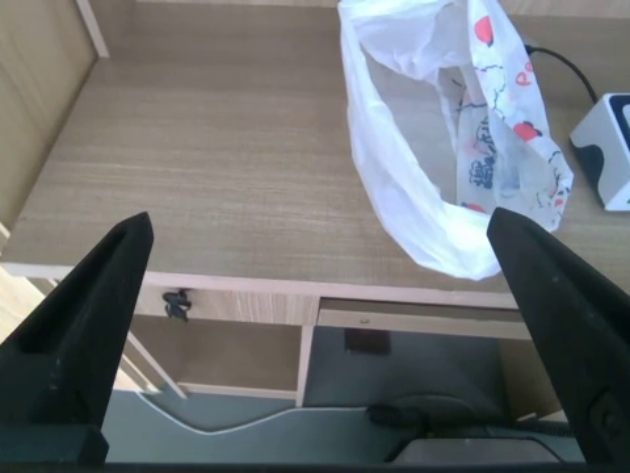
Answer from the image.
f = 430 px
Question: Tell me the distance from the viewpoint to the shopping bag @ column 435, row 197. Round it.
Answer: Approx. 34cm

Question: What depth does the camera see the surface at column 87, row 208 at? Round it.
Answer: Approx. 43cm

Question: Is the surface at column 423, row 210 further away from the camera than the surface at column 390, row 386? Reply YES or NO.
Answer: NO

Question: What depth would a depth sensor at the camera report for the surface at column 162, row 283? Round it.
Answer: Approx. 41cm

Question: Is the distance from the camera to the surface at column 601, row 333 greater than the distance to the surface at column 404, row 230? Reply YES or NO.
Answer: NO

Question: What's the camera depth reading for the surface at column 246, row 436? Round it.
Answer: Approx. 97cm

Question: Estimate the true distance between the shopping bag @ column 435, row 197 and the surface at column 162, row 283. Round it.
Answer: Approx. 26cm

